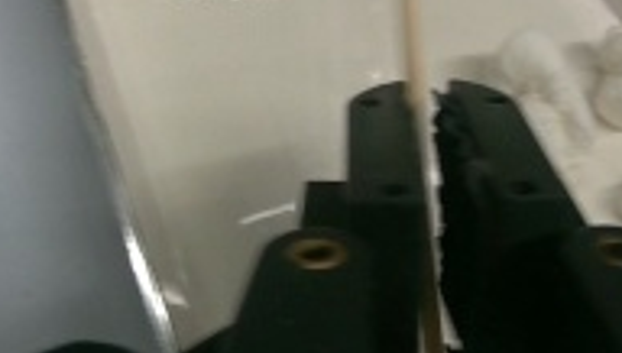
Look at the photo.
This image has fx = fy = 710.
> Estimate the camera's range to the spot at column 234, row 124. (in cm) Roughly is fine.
14 cm.
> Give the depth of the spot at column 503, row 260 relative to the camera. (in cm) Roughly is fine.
7 cm.
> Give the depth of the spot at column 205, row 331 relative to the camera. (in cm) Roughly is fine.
12 cm.
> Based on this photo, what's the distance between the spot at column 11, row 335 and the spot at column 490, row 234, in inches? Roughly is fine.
3 in.
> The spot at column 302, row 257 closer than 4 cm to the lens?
No.
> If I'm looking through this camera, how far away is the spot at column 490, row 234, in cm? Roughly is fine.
7 cm.
